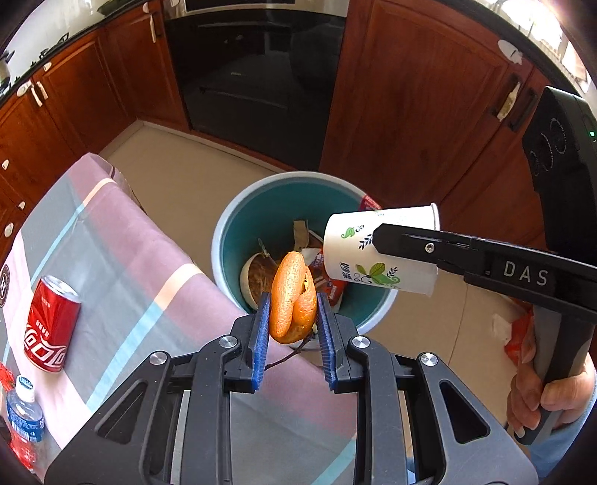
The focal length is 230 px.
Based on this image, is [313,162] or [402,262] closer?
[402,262]

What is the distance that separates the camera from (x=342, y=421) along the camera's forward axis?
139 mm

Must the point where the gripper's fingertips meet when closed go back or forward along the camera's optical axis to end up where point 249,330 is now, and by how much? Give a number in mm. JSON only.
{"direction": "back", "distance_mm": 41}

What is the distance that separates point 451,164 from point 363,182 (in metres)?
0.274

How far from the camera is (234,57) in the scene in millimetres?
461

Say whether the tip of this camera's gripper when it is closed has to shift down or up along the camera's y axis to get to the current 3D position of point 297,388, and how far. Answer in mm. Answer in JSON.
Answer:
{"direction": "down", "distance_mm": 78}

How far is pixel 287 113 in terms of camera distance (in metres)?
0.565

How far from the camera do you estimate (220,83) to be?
0.563m

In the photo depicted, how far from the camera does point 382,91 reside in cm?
38.2

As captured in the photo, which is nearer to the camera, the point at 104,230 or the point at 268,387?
the point at 268,387

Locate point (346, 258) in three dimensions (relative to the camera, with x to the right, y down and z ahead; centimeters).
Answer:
(3.8, 1.1, 15.6)

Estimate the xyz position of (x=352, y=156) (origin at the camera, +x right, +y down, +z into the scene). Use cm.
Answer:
(16.6, -23.5, 57.9)

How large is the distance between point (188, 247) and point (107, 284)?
574mm

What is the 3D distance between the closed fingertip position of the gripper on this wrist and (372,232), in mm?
70

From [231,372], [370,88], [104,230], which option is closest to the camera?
[231,372]

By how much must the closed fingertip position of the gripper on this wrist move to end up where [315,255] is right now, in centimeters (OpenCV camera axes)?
(3.9, -1.4, 24.0)

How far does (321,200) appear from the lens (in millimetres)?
347

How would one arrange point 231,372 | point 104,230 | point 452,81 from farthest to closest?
point 452,81
point 104,230
point 231,372

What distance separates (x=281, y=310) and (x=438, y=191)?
22.98 inches

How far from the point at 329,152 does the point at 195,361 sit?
635 millimetres

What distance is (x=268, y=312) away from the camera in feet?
0.336

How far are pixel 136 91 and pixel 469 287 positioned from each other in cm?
173.2

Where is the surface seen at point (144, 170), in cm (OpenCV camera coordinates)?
(-69.0, -33.6, 87.7)

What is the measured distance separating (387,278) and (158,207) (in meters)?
0.892

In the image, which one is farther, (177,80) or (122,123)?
(122,123)

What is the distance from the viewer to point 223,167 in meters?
0.888

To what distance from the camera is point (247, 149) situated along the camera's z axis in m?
0.794
